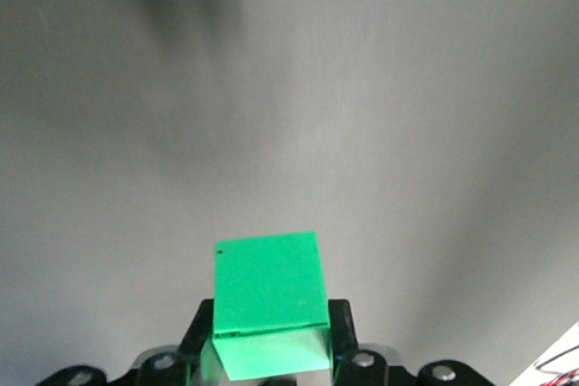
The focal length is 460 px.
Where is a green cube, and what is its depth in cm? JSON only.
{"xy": [269, 302], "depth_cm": 13.6}
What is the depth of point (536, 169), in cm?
29.6
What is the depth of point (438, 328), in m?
0.467
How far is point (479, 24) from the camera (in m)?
0.209
